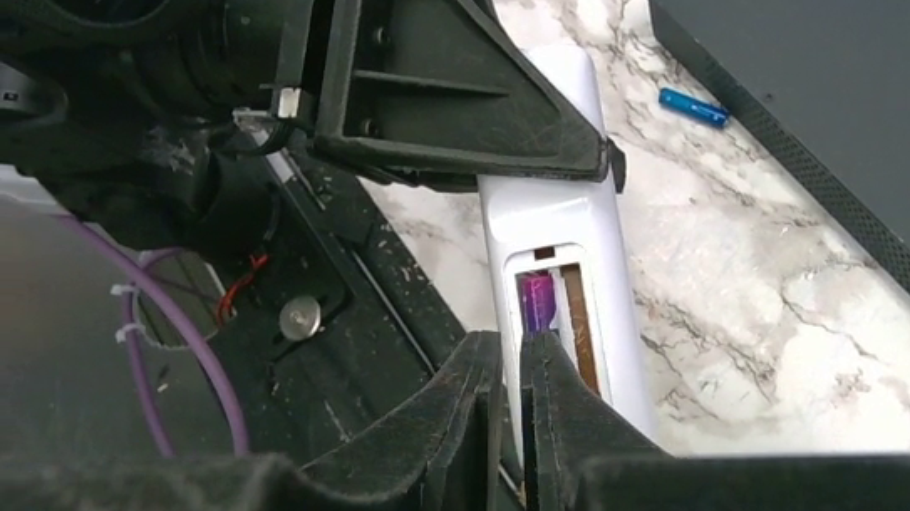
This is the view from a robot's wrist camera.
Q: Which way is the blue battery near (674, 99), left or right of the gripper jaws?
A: It's right for the blue battery near (674, 99).
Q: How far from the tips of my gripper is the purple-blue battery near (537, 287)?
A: It's 5.7 centimeters.
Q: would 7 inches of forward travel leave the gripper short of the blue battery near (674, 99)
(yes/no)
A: yes
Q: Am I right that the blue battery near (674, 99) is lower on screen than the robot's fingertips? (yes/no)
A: No.
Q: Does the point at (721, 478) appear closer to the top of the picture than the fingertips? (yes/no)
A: No.
